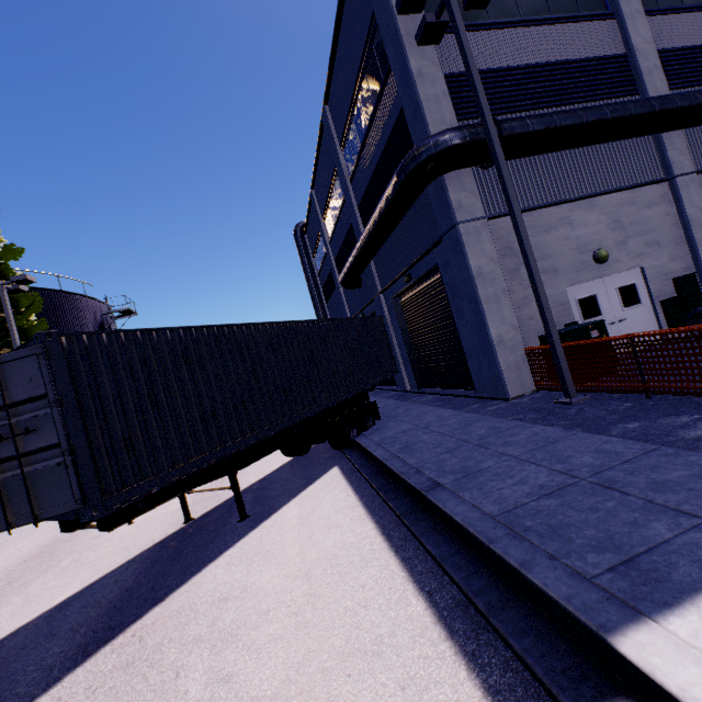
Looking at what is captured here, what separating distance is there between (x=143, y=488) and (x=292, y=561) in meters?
2.33

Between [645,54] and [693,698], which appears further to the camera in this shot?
[645,54]

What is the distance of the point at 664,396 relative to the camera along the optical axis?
21.5 feet

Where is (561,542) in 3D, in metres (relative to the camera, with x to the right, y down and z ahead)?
(1.90, 1.73, 3.17)

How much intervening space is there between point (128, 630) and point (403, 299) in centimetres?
1418

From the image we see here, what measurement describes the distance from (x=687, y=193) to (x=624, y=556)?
14.0 meters

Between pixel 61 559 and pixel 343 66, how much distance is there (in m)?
18.8

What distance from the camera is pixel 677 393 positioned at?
6.12 m

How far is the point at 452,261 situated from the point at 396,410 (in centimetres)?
527

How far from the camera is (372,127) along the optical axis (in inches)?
536

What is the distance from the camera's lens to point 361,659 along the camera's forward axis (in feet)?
9.39

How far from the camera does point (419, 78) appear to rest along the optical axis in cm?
987

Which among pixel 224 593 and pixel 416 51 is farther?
pixel 416 51

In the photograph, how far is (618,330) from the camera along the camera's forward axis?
10836 millimetres

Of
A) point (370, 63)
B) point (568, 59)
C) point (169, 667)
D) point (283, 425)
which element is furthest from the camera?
point (370, 63)

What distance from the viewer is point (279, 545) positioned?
208 inches

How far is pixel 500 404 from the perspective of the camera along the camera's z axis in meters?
9.54

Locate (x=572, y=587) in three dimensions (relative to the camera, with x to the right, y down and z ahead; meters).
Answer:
(1.65, 1.76, 2.62)

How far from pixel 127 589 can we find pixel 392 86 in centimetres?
1443

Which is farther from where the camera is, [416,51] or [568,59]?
[568,59]

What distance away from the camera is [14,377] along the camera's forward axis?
4398mm

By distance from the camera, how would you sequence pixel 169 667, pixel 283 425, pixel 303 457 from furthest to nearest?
pixel 303 457, pixel 283 425, pixel 169 667

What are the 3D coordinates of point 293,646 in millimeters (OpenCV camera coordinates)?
(-527, 2706, 3213)
